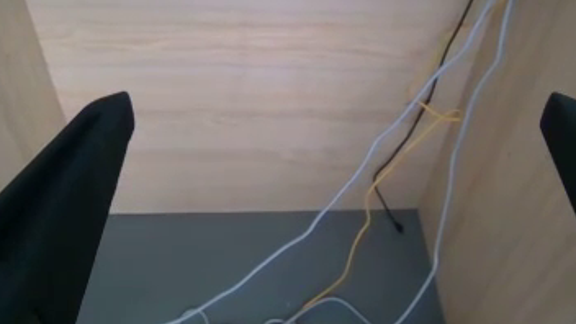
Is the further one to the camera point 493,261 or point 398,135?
point 398,135

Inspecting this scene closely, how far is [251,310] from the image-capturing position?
3.801 feet

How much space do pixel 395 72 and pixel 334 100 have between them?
4.98 inches

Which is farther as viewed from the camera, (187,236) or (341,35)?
(187,236)

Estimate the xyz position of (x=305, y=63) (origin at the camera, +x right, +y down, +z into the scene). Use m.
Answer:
(0.034, -0.177, 0.977)

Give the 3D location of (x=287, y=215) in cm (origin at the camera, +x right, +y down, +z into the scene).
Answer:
(0.2, 12.5, 129.0)

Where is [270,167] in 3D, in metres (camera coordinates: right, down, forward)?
(-0.033, 0.013, 1.184)

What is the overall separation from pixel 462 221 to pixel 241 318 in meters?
0.49

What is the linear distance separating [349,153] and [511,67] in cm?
40.2

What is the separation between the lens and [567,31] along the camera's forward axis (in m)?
0.71

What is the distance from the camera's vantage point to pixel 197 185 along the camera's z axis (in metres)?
1.22

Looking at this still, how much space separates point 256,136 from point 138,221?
36.8 cm

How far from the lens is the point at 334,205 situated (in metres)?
1.28

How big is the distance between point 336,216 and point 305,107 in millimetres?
340

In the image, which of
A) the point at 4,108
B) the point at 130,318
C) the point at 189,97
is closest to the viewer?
the point at 4,108

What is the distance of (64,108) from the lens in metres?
1.03

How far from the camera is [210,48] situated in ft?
3.09

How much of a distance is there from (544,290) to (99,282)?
2.865ft

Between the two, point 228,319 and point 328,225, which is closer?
point 228,319

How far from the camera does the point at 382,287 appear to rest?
3.918ft

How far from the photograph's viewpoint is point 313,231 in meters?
1.26

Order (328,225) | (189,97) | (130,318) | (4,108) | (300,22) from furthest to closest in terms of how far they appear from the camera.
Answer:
(328,225)
(130,318)
(189,97)
(300,22)
(4,108)

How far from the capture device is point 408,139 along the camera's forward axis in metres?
1.13
